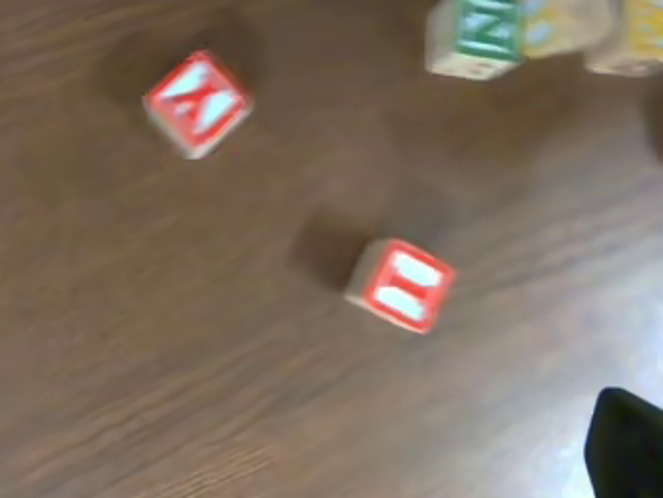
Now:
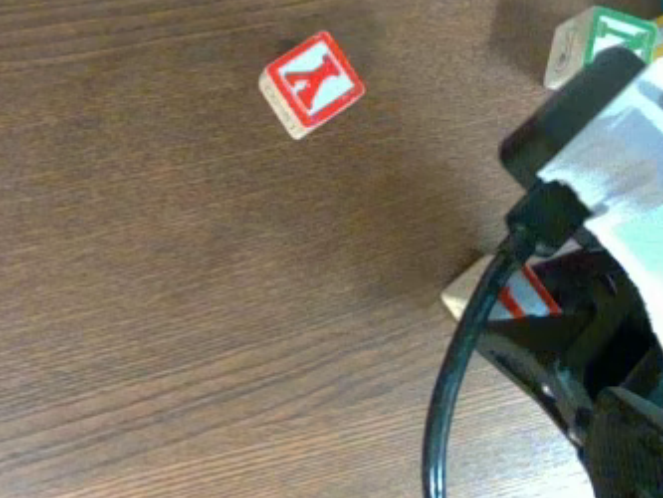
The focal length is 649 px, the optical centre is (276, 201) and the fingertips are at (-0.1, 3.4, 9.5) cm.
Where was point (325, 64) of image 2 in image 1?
[204, 83]
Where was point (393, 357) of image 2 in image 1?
[328, 356]
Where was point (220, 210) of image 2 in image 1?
[134, 240]
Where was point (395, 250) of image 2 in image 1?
[313, 254]
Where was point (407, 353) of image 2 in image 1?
[341, 350]
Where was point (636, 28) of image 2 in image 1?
[500, 4]
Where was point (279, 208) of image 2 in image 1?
[192, 230]
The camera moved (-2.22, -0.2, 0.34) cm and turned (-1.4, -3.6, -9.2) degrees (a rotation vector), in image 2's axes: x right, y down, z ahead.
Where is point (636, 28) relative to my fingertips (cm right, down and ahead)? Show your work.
Same point in image 1: (500, 4)
Lens distortion: small
Corrected for the turn = (500, 4) rotated by (1.4, 3.6, 9.2) degrees = (580, 24)
Shift in x = 580 - 636 = -56 px
Pixels from centre = 580 - 276 = 304 px
Depth = (focal length * move right - pixels from centre * move ahead) / shift = (649 * (-2.22) - 304 * 0.34) / (-56) = (-1440.78 - 103.36) / (-56) = -1544.14 / (-56) = 27.6 cm
Right of the camera ≈ 15.5 cm
Down from the camera ≈ -7.4 cm
Offset = (right, down, depth) - fingertips = (15.5, -7.4, 27.6) - (-0.1, 3.4, 9.5) = (15.6, -10.8, 18.1) cm
Between the fingers? no
